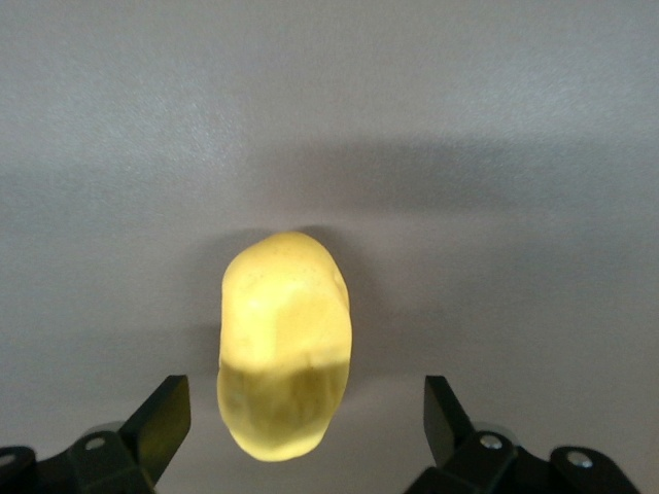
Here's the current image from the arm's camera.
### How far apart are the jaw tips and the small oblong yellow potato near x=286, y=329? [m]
0.042 metres

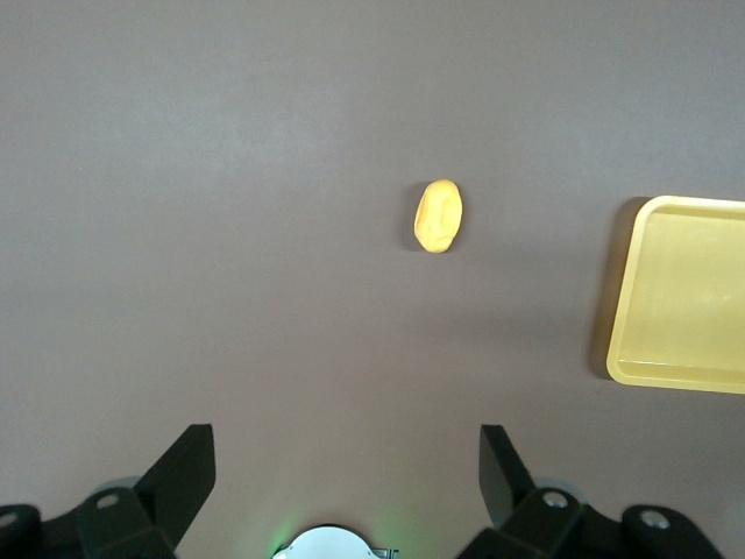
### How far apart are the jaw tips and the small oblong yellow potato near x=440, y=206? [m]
0.436 metres

